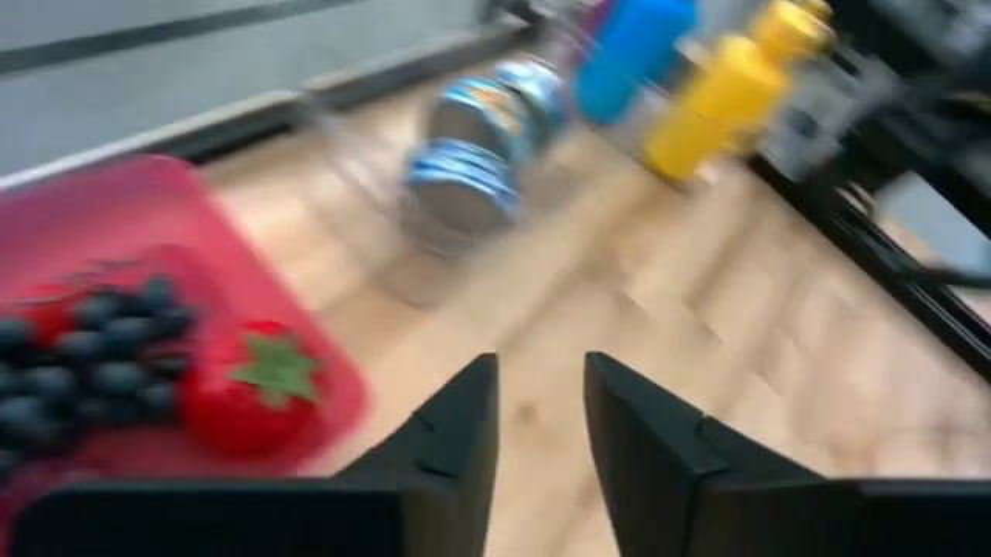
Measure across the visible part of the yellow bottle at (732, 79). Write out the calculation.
True size ≈ 7.2 cm
Opposite edges: (711, 61), (770, 111)
Apparent size = √((770 - 711)² + (111 - 61)²) = 77 px
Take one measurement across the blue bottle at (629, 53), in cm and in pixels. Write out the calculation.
True size ≈ 7.6 cm
Opposite edges: (598, 36), (664, 73)
Apparent size = √((664 - 598)² + (73 - 36)²) = 76 px
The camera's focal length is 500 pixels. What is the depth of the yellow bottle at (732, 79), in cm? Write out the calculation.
Depth = focal length · true size / apparent size = 500 · 7.2 / 77 = 46.8 cm
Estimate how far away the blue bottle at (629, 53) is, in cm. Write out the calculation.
Depth = focal length · true size / apparent size = 500 · 7.6 / 76 = 50.0 cm
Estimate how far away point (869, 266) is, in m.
0.61
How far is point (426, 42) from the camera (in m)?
0.51
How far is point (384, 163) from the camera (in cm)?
41.1
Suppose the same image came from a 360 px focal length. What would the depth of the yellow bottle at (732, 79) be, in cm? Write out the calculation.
Depth = focal length · true size / apparent size = 360 · 7.2 / 77 = 33.7 cm
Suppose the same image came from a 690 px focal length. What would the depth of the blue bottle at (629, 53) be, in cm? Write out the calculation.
Depth = focal length · true size / apparent size = 690 · 7.6 / 76 = 69.0 cm
